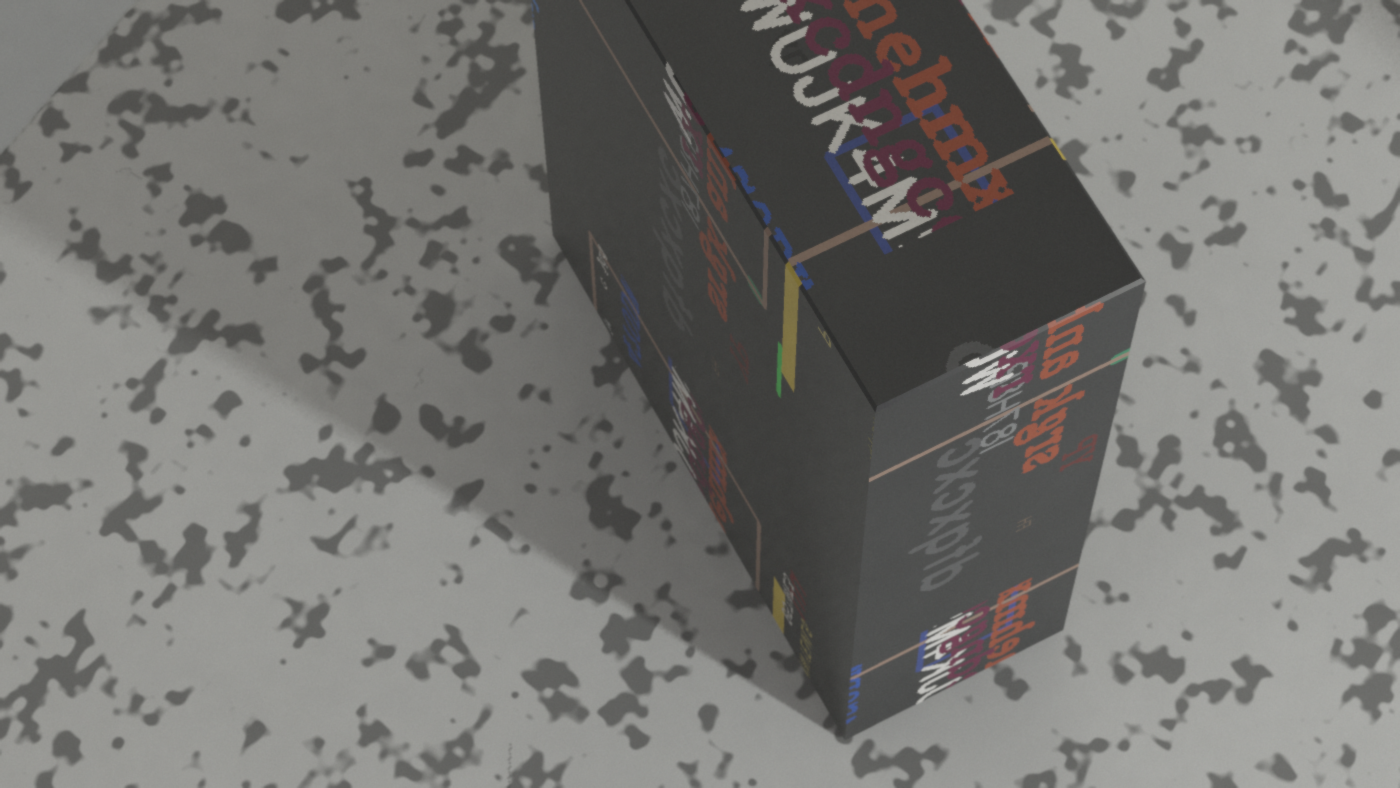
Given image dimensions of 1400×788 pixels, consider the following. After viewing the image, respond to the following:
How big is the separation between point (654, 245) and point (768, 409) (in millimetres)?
58

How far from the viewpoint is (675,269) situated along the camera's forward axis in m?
0.82

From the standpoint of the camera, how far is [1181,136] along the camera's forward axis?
95.7cm

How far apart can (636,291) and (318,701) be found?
0.13 metres

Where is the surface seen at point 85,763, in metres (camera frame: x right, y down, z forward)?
(-0.154, 0.092, 0.881)

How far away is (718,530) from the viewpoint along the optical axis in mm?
907

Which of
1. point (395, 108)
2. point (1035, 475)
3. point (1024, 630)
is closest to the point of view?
point (1035, 475)

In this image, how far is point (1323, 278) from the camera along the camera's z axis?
36.92 inches

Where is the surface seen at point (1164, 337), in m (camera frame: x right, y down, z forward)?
(0.123, -0.015, 0.930)

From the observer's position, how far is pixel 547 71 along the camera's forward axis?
856 millimetres

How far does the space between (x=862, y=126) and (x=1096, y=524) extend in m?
0.20

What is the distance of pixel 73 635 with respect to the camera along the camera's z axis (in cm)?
89.5

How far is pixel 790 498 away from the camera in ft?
2.68

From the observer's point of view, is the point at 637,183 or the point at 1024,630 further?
the point at 1024,630

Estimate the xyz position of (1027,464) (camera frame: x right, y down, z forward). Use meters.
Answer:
(0.072, 0.016, 0.778)

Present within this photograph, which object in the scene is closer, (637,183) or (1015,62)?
(637,183)

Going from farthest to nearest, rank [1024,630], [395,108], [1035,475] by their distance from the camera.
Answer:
[395,108], [1024,630], [1035,475]

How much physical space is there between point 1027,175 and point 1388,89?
0.867 feet

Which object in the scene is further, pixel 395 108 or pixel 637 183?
pixel 395 108

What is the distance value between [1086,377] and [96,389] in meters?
0.30

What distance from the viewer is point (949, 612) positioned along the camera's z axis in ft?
2.75

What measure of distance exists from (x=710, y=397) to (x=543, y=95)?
89mm

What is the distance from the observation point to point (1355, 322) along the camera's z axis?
0.93 meters
